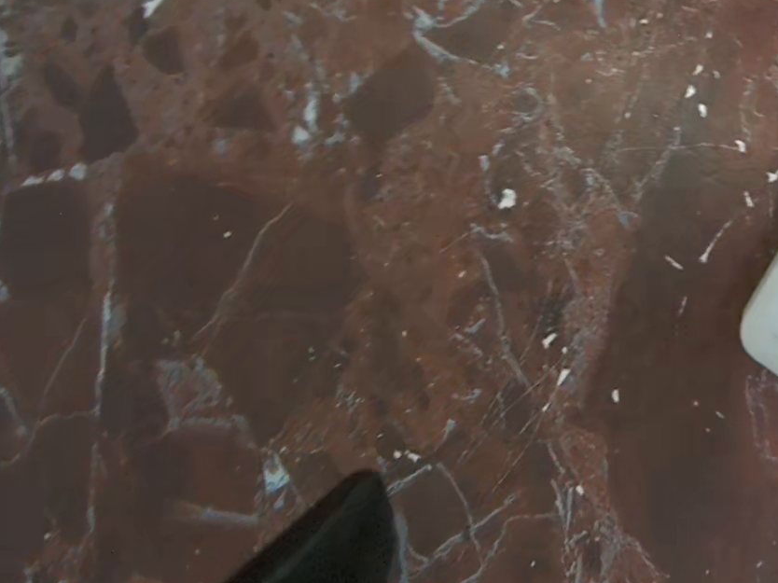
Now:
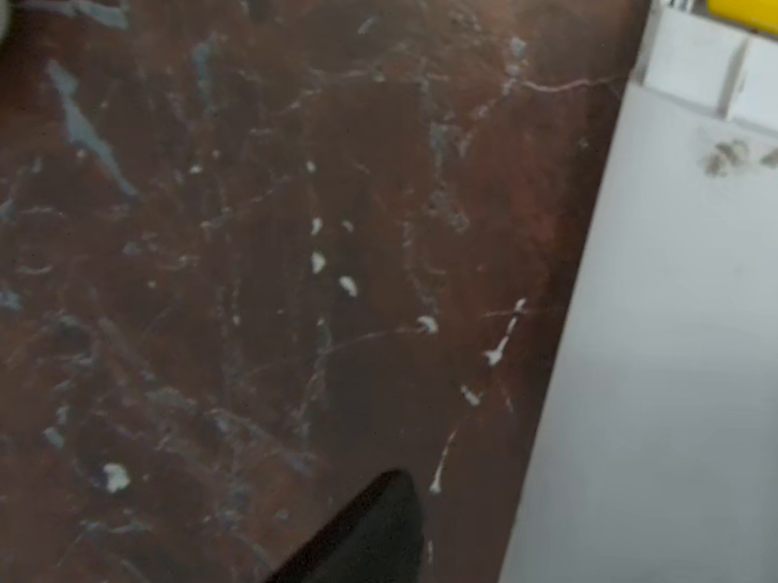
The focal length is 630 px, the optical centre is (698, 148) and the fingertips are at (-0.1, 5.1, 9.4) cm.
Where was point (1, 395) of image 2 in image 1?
[467, 128]
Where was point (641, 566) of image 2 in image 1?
out of view
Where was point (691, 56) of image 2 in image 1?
out of view
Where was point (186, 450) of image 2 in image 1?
[559, 191]
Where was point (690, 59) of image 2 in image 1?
out of view
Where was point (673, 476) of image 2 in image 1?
out of view
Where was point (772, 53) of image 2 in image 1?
out of view
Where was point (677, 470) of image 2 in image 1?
out of view
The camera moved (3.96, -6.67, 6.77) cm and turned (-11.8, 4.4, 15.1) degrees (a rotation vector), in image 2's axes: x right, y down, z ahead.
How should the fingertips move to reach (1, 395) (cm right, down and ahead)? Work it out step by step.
In image 1: (467, 128)
Lens distortion: small
Without the rotation = (467, 128) rotated by (11.8, -4.4, -15.1) degrees = (391, 66)
Shift in x = 391 - 1 = 390 px
Pixels from centre = 391 - 698 = -307 px
Depth = (focal length × move right - pixels from centre × move ahead) / shift = (630 × 3.96 - (-307) × 6.77) / 390 = (2494.8 - (-2078.39)) / 390 = 4573.19 / 390 = 11.7 cm
Right of the camera ≈ -13.0 cm
Down from the camera ≈ 4.3 cm
Offset = (right, down, depth) - fingertips = (-13.0, 4.3, 11.7) - (-0.1, 5.1, 9.4) = (-12.9, -0.8, 2.3) cm
Would closing now pinch that exact spot? no
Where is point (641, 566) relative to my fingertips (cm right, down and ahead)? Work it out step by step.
In image 1: out of view, so can't triangulate
Depth ≈ 9.6 cm
Right of the camera ≈ -0.9 cm
Down from the camera ≈ 6.0 cm
Offset = (right, down, depth) - fingertips = (-0.9, 6.0, 9.6) - (-0.1, 5.1, 9.4) = (-0.8, 0.9, 0.2) cm
Would closing now pinch that exact spot? yes
